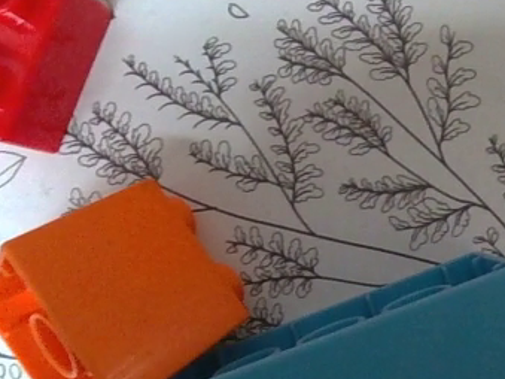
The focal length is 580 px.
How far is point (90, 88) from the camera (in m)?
0.12
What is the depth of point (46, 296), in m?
0.09
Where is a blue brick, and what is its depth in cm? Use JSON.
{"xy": [371, 373], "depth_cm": 8.6}
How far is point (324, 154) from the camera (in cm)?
11.7
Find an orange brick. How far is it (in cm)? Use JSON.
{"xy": [106, 299], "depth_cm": 9.3}
